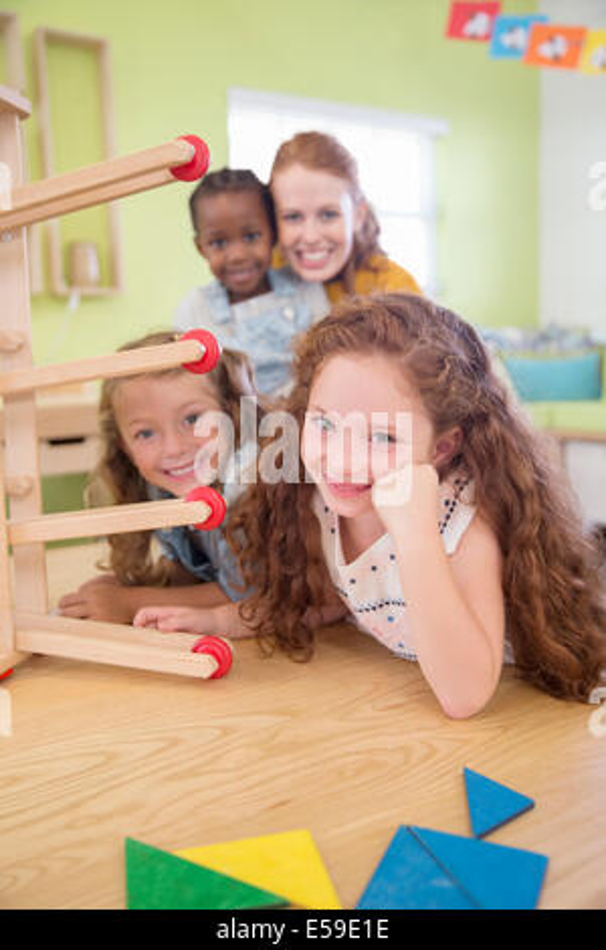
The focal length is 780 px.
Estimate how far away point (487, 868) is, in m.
0.512
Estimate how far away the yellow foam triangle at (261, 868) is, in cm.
52.7
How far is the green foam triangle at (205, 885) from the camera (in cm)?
50.2
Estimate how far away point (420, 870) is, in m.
0.501
